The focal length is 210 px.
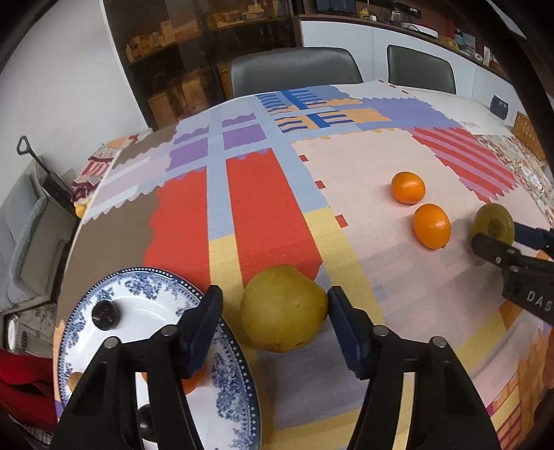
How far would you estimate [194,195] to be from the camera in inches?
8.67

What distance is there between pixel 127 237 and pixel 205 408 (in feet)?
0.64

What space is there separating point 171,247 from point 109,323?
0.304ft

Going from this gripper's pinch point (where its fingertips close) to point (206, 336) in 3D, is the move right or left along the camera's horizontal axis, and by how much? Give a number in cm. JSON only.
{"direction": "left", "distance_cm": 3.0}

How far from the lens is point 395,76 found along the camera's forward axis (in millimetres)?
520

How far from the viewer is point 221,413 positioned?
0.295ft

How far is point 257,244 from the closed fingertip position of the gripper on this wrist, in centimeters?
4.9

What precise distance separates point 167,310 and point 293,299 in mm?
100

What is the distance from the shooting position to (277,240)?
0.17 metres

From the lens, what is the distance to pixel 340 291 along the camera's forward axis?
0.10 meters

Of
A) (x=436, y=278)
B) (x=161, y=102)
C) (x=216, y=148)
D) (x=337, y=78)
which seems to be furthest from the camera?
(x=161, y=102)

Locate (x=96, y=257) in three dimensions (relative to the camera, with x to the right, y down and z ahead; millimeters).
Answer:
(-217, 26, 191)

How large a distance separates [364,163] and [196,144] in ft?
0.81

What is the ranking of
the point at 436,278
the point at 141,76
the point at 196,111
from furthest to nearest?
the point at 196,111 > the point at 141,76 > the point at 436,278

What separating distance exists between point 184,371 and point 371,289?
0.12m

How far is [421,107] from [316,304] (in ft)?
1.58

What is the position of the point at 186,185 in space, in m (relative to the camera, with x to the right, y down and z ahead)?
(-0.105, -0.060, 0.235)

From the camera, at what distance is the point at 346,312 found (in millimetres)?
86

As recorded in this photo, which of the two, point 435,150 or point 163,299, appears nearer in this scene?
point 163,299

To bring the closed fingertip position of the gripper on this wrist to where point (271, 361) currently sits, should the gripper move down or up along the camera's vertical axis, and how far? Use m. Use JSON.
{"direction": "down", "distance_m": 0.043}

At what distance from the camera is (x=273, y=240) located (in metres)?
0.17

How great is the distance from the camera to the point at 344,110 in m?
0.31

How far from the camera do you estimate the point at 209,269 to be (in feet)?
0.53

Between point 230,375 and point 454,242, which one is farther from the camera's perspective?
point 454,242

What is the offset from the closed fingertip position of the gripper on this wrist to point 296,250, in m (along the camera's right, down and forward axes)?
(0.017, -0.023, 0.031)

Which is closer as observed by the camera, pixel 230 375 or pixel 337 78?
pixel 230 375

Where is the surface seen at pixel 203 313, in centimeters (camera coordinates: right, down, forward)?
(-3.2, 3.5, 8.8)
